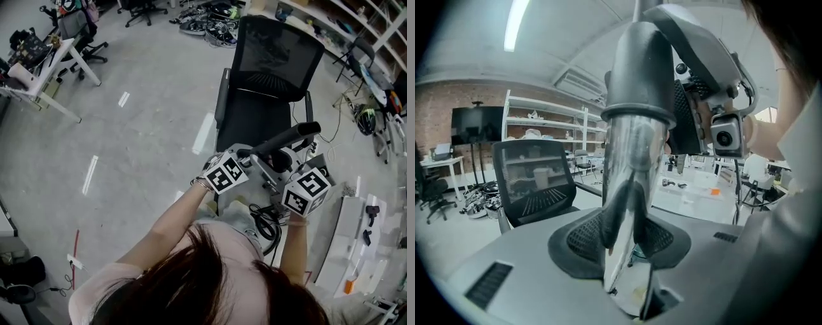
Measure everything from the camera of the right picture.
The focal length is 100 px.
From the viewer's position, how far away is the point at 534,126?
2.100m

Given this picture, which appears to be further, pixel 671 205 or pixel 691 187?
pixel 691 187

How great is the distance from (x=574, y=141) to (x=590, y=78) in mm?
1963

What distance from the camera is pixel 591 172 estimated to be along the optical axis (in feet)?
10.554

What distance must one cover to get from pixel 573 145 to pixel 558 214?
291.3 cm

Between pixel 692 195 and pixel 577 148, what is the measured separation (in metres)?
3.503

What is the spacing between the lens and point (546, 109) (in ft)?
6.985

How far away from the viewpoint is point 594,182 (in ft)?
8.046

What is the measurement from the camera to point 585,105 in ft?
10.924

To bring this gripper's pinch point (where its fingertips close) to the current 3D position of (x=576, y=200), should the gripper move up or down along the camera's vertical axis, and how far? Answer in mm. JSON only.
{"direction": "down", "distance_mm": 647}

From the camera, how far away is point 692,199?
1.433 m

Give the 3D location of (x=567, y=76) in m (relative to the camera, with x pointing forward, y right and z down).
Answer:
(1.879, -1.335, -2.239)

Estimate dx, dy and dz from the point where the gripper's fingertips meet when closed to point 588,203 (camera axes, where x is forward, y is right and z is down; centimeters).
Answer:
(143.0, -50.6, 67.5)

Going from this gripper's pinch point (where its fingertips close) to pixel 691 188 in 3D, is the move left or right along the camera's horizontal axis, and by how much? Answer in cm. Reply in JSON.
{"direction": "right", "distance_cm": 144.5}

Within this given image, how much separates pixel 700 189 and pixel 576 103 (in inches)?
173.27

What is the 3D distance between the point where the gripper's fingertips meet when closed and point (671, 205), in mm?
1701

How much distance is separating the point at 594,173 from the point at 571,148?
1189 millimetres

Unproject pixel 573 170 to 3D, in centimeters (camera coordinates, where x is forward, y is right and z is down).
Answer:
(273.5, -132.7, 28.1)

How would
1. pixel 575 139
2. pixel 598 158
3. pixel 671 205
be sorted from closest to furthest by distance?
pixel 671 205
pixel 598 158
pixel 575 139

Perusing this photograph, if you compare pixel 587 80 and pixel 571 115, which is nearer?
pixel 587 80

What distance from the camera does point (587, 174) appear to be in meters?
3.002

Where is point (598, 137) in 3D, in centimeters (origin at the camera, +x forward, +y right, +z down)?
(413.8, -83.1, -101.7)

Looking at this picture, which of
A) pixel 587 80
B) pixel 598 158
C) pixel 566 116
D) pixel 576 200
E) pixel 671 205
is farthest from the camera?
pixel 566 116

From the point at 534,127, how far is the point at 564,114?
103.3cm

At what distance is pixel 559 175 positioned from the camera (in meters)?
0.634

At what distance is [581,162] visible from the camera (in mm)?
3072

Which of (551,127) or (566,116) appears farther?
(566,116)
